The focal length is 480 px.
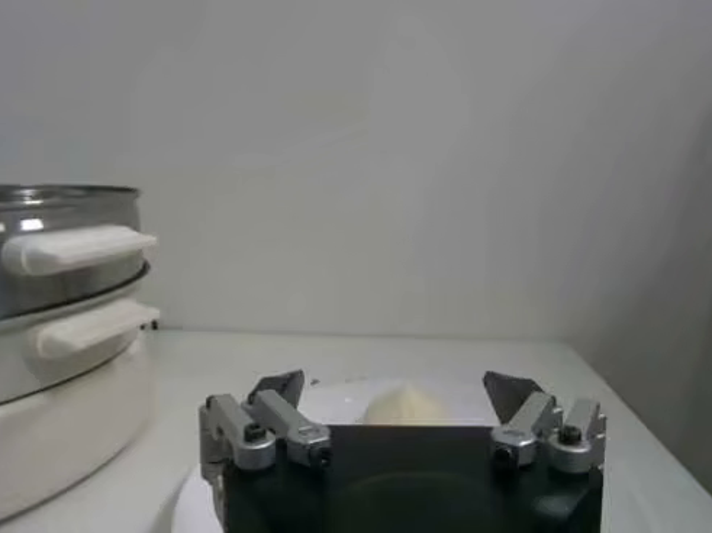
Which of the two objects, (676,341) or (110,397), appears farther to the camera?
(676,341)

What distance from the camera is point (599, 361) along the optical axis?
0.662 metres

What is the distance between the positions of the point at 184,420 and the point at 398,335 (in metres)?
0.315

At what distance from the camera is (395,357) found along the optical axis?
2.047ft

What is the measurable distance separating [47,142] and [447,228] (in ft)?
1.869

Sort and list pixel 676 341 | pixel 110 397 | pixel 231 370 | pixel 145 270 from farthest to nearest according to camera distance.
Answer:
pixel 676 341 > pixel 231 370 > pixel 145 270 > pixel 110 397

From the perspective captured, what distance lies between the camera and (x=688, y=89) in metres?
0.574

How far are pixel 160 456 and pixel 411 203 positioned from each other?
416mm

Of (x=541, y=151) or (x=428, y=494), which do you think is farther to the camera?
(x=541, y=151)

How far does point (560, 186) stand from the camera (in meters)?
0.616

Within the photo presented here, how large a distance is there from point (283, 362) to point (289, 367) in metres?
0.019

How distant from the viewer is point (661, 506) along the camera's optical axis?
34.5 cm

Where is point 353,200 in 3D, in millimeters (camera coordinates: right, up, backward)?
(-3, 89, -653)

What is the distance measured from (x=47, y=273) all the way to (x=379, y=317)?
44.7cm

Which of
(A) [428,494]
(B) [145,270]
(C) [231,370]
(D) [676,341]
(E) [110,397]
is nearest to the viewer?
(A) [428,494]

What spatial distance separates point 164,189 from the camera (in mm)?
679

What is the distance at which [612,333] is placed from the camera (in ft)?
2.138

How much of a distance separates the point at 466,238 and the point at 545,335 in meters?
0.178

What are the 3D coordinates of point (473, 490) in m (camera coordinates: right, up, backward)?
(0.033, -0.063, -0.133)

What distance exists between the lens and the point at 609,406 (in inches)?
19.30

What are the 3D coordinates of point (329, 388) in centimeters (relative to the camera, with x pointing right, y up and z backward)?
(-2.7, -13.0, -51.0)

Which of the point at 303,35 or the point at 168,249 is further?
the point at 168,249

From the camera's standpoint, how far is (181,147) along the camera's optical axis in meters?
0.664
